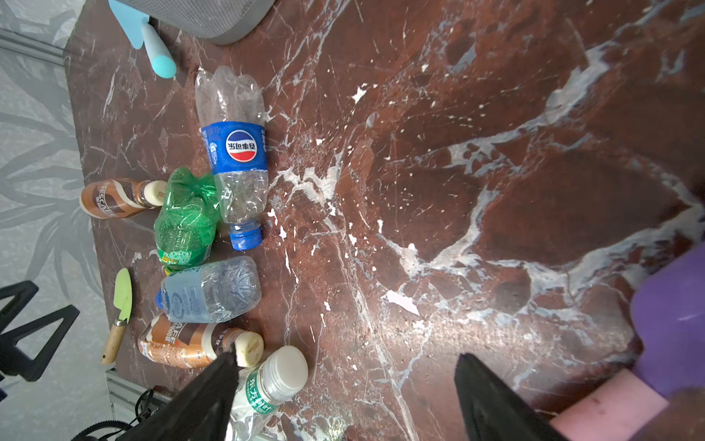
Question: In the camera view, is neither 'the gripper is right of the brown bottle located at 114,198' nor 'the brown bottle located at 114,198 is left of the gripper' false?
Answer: yes

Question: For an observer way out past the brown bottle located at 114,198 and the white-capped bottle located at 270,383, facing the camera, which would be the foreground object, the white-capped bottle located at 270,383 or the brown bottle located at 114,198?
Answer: the brown bottle

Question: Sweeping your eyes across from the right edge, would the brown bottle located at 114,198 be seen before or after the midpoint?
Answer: after

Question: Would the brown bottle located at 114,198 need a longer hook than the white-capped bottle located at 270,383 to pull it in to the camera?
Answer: yes

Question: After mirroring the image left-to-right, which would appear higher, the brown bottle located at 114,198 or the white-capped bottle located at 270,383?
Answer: the brown bottle

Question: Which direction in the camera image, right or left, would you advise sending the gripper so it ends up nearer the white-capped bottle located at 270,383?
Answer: left

